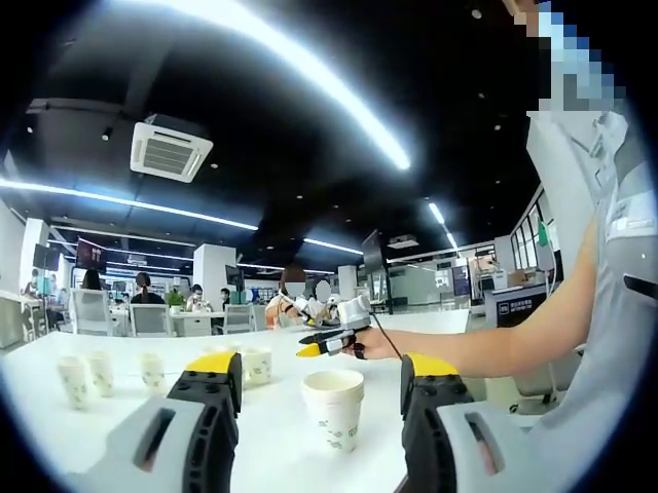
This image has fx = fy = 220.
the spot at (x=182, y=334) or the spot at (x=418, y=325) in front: The spot at (x=418, y=325).
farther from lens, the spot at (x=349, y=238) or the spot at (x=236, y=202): The spot at (x=349, y=238).
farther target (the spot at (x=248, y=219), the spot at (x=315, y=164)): The spot at (x=248, y=219).
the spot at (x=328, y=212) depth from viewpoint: 4.15 metres.
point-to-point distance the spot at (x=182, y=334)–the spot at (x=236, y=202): 2.29 metres.
